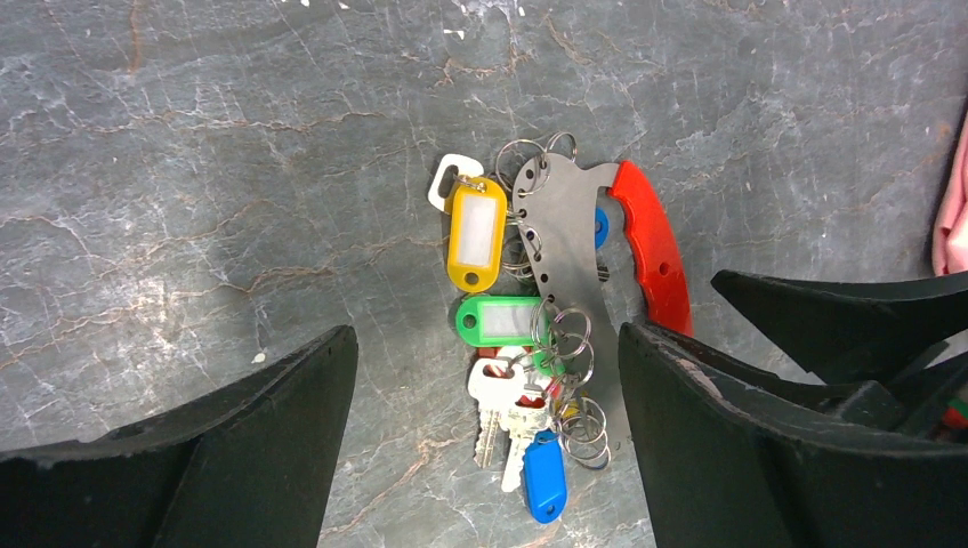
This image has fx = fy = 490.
Given the location of the red grip at [660, 273], what camera-frame translation (left/right, up/down, forward/back) would bring the yellow key at [478, 206] to it?
=> Right 3.7in / down 1.1in / forward 2.3in.
Does the yellow key span less than 2in in width?
=> Yes.
